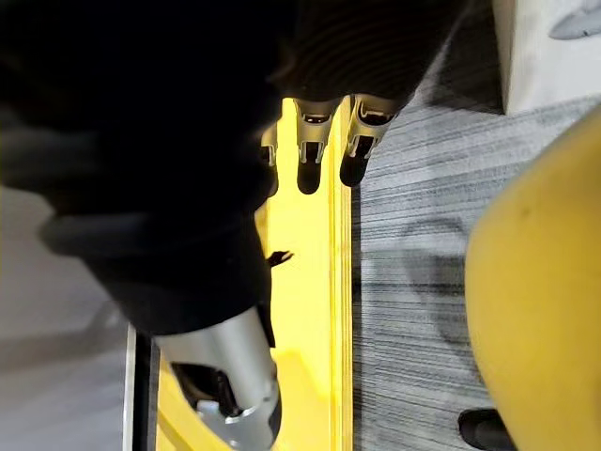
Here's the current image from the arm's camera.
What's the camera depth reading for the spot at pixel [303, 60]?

It's about 6.5 centimeters away.

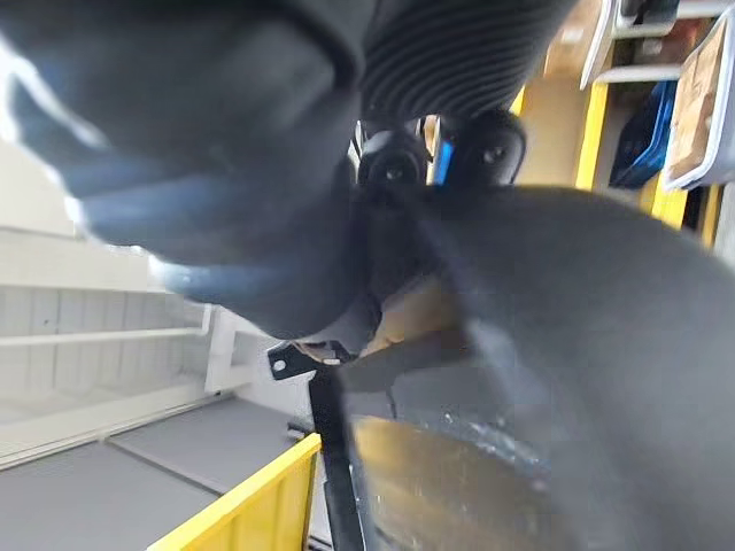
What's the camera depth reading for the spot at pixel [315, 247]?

It's about 6.7 centimeters away.

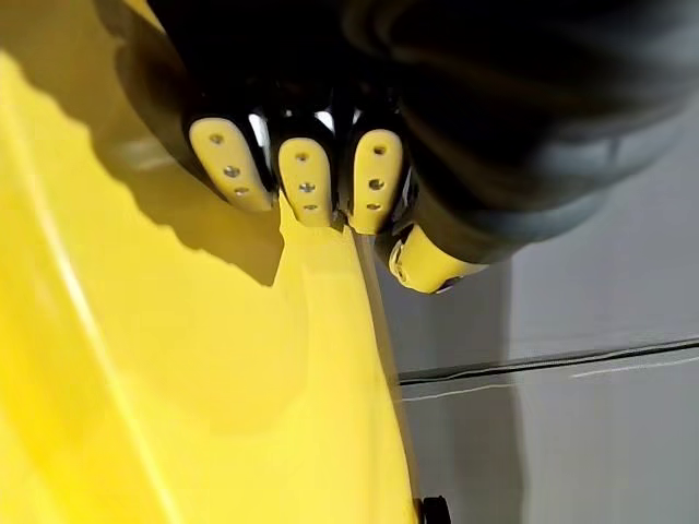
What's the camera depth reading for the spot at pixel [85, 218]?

It's about 6.0 centimeters away.

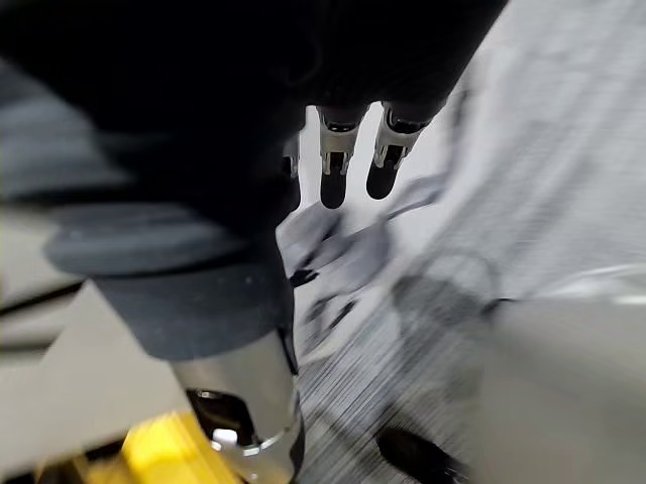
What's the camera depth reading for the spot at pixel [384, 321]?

It's about 55.9 centimeters away.

